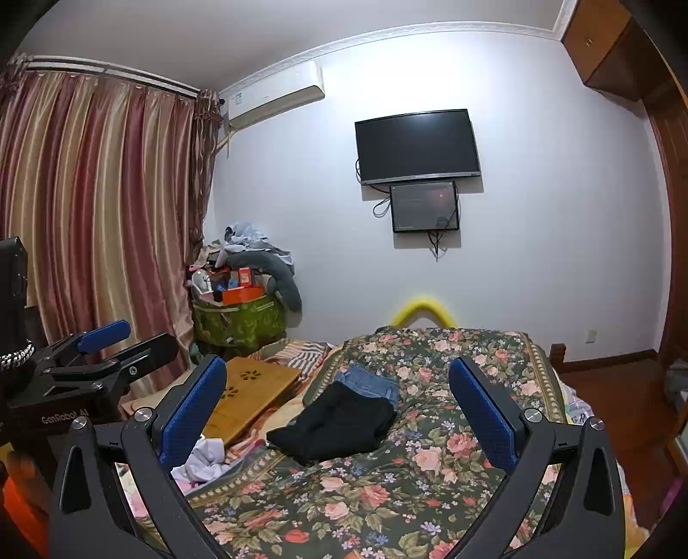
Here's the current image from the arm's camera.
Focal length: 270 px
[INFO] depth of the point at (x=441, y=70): 123 cm
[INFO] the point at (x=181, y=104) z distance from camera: 157 cm
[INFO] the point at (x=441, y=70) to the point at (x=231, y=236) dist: 191 cm
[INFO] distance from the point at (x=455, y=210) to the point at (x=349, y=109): 98 cm
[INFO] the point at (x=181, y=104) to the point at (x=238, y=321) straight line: 189 cm
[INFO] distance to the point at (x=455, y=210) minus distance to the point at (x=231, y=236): -47 cm
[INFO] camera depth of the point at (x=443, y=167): 134 cm
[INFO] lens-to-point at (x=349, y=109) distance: 153 cm
